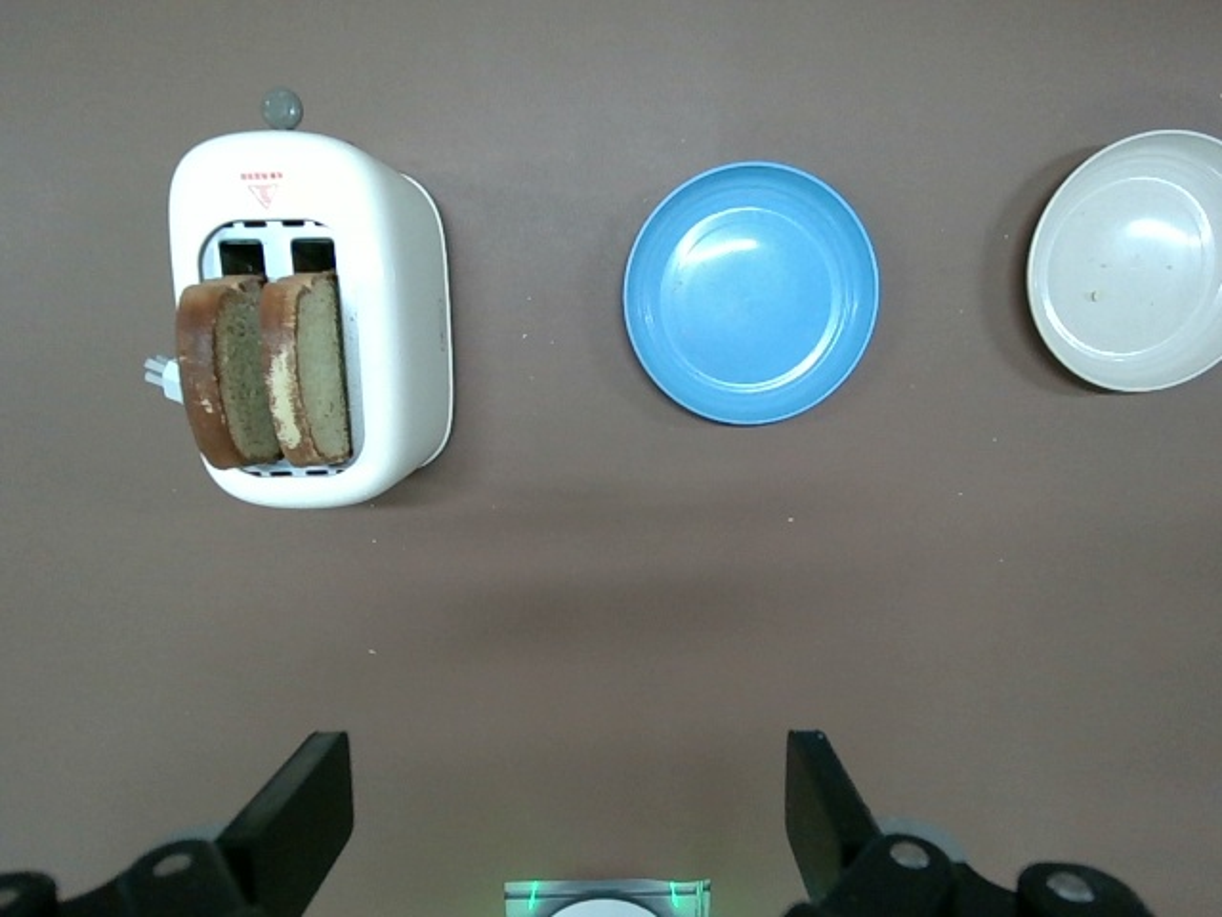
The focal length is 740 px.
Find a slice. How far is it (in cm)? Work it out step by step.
Location: (298, 306)
Endpoints: (296, 276), (312, 462)
Size in pixels = sqrt((312 - 296)**2 + (462 - 276)**2) = 187 px
True size ~ 9.8 cm
Depth = focal length * true size / size in pixels = 740 * 9.8 / 187 = 38.8 cm
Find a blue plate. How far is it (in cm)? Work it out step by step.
Location: (753, 268)
Endpoints: (751, 163), (751, 423)
Size in pixels = 423 - 163 = 260 px
True size ~ 19.7 cm
Depth = focal length * true size / size in pixels = 740 * 19.7 / 260 = 56.1 cm
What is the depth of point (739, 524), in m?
0.629
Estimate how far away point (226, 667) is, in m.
0.646
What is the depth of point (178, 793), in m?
0.669
